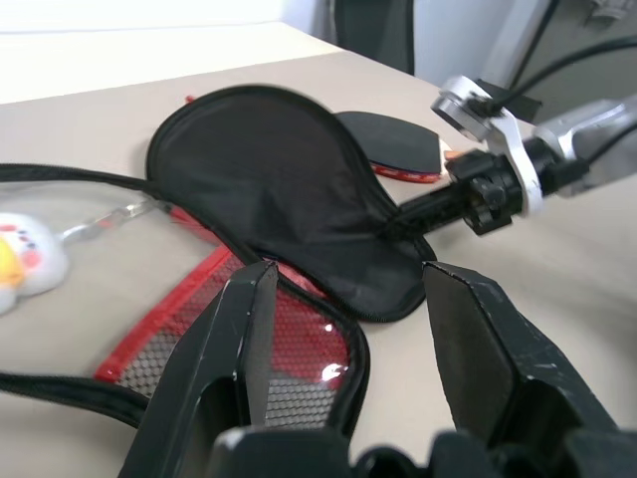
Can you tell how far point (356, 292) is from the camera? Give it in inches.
10.8 inches, roughly.
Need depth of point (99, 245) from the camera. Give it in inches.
It's 10.6 inches away.
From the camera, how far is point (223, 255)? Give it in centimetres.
Around 26.5 centimetres.
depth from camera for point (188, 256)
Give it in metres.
Estimated at 0.281 metres.
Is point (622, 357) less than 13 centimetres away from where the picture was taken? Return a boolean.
False
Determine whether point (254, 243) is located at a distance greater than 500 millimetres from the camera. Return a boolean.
False
